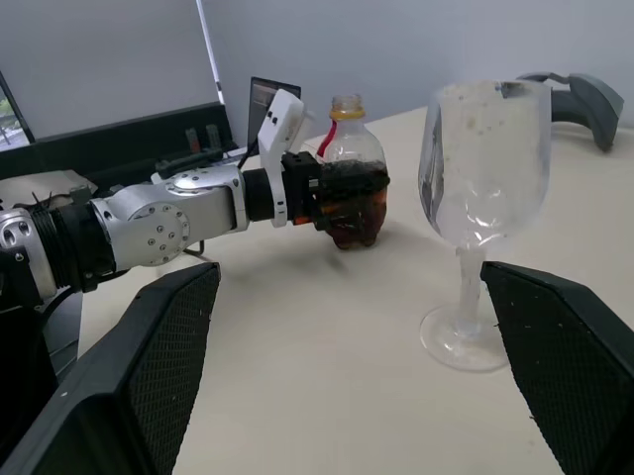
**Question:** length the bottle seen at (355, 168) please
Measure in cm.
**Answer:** 15.0 cm

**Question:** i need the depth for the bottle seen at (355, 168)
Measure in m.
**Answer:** 0.376 m

